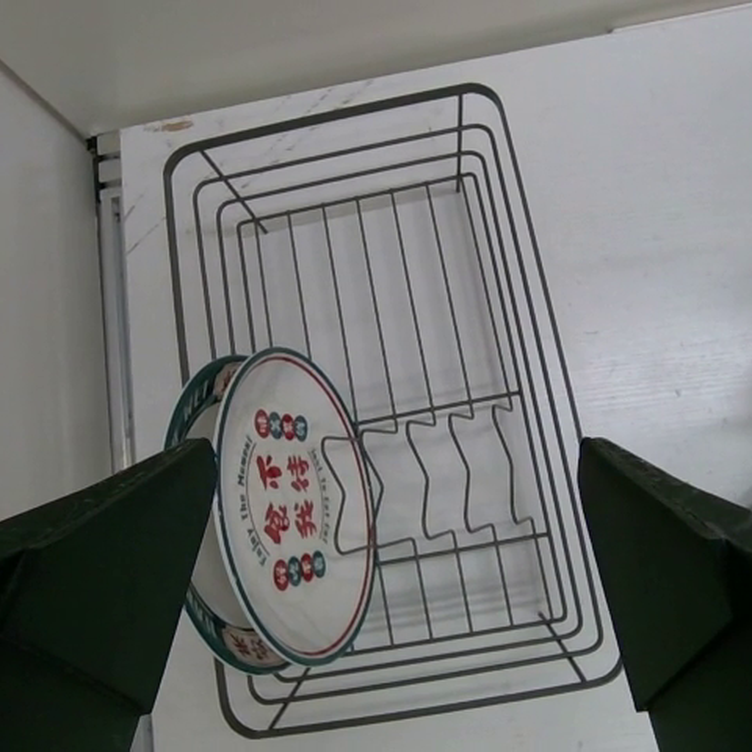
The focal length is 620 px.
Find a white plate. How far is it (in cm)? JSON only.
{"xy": [290, 453], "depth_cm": 41.4}
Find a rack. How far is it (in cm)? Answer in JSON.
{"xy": [359, 235], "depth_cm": 53.4}
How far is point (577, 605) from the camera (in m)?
0.466
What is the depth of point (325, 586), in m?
0.410
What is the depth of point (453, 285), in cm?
52.0
